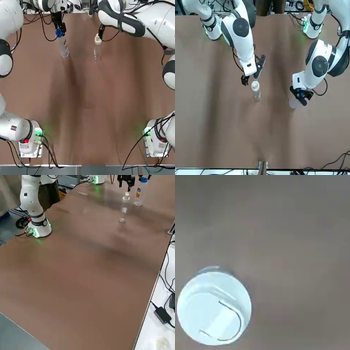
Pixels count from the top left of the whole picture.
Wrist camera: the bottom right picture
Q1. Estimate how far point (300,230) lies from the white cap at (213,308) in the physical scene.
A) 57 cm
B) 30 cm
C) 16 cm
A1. B

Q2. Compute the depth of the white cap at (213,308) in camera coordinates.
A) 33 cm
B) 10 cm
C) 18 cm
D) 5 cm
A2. C

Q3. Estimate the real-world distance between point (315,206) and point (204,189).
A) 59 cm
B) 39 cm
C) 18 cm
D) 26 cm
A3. C

